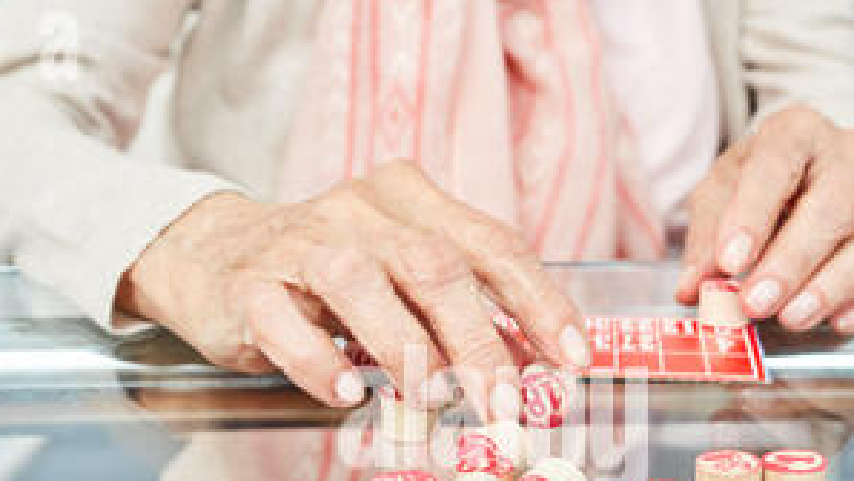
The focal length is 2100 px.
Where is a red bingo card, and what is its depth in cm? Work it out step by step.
Location: (669, 347)
Edges: (500, 324), (763, 359)
Apparent size = sqrt((763 - 500)**2 + (359 - 324)**2) = 265 px
True size ~ 10.1 cm
Depth = focal length * true size / apparent size = 2100 * 10.1 / 265 = 80.0 cm
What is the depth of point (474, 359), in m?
0.733
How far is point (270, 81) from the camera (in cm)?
98.3
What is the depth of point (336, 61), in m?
0.953
